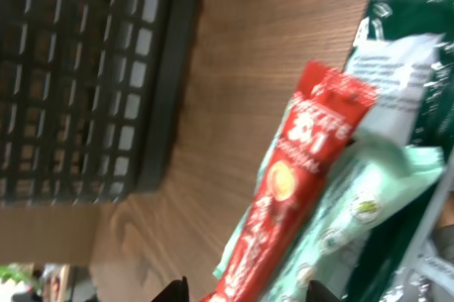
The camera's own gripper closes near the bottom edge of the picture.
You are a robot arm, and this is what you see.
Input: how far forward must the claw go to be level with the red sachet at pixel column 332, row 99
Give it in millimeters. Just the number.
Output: 54
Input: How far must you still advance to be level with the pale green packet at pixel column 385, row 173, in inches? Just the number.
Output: 1.7
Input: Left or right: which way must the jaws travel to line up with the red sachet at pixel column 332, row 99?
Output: right
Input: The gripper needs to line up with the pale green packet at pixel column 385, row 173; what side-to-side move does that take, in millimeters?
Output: 53 right
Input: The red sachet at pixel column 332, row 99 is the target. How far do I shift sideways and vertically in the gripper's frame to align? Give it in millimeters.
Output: 33 right and 47 up
